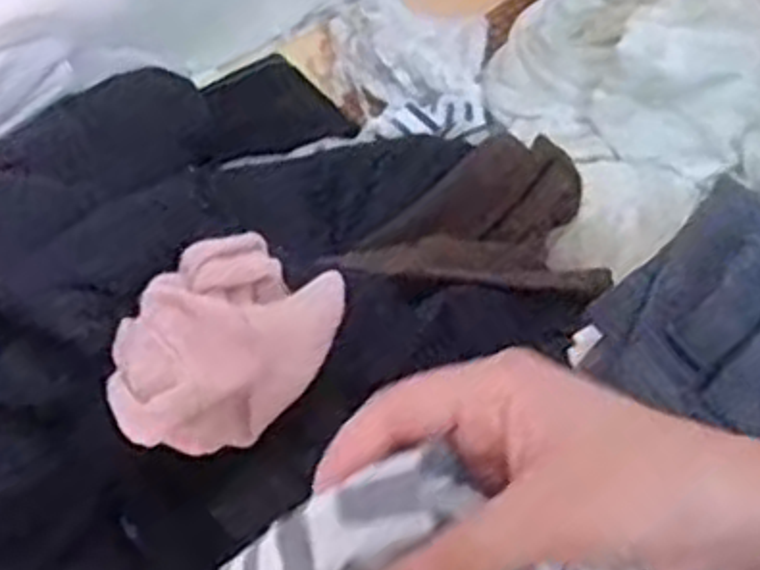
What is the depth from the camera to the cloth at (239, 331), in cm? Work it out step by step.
Edges: (111, 345), (332, 345)
Real size across the line of sight ≈ 18.9 cm
Apparent size = 332 - 111 = 221 px
Focal length ≈ 1160 px
Distance = focal length * real size / apparent size = 1160 * 18.9 / 221 = 99.2 cm
